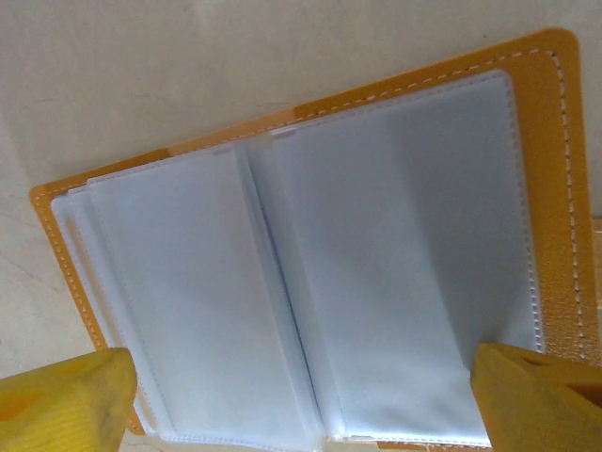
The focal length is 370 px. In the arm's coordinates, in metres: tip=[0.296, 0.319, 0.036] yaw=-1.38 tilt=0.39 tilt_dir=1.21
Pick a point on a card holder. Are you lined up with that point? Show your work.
Card holder: pixel (376, 265)
Spot straight below the gripper: (319, 337)
Gap right in the picture ≈ 0.016 m
Gap up in the picture ≈ 0.023 m
Picture right, in the arm's axes = (cos(yaw), sin(yaw)) = (cos(-1.38), sin(-1.38)) = (0.190, -0.982)
Picture up, in the arm's axes = (-sin(yaw), cos(yaw)) = (0.982, 0.190)
Move = gap right × picture right + gap up × picture up = 0.016 × (0.190, -0.982) + 0.023 × (0.982, 0.190) = (0.026, -0.011) m
New position = tip + move = (0.296, 0.319) + (0.026, -0.011) = (0.322, 0.308) m
Distance to move = √(0.026² + (-0.011)²) = 0.028 m
Lined up (within 0.02 m)? 0.028 ≥ 0.02, so no
